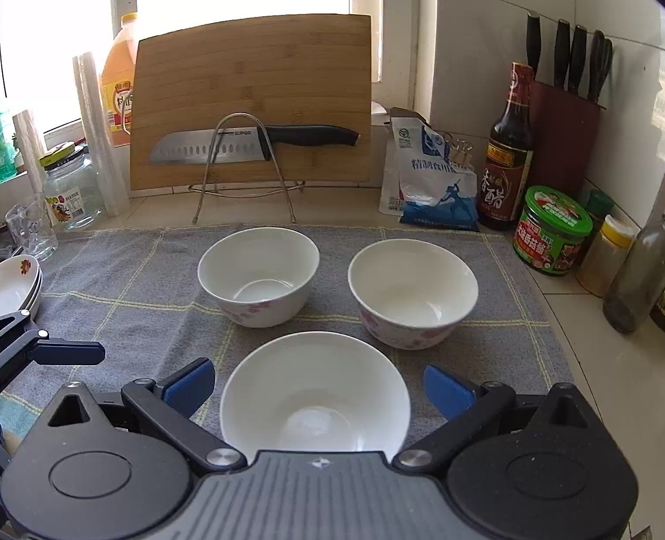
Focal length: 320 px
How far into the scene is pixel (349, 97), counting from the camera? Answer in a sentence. Pixel (349, 97) sits 0.388 meters from the camera.
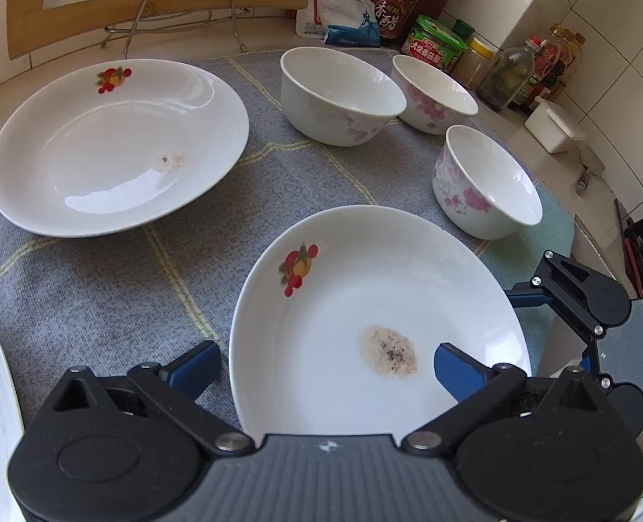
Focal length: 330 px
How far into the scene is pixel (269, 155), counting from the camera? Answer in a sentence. Pixel (269, 155) sits 0.227 meters from the camera.
